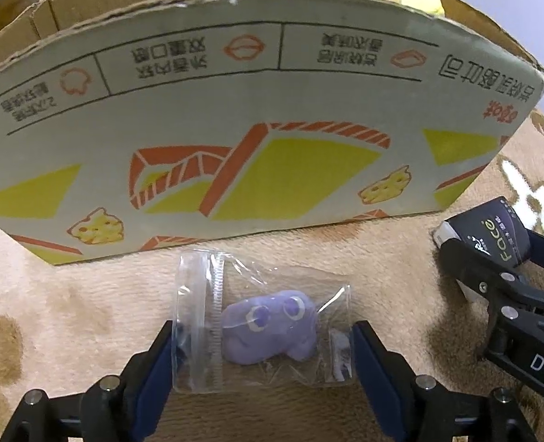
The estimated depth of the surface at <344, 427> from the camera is 89 mm.
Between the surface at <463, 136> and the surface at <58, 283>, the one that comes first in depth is the surface at <463, 136>.
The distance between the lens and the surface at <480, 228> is 119 mm.
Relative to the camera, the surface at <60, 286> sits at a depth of 110 mm.
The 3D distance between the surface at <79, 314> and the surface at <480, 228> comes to 200 mm.
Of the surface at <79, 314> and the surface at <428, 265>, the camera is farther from the surface at <428, 265>.
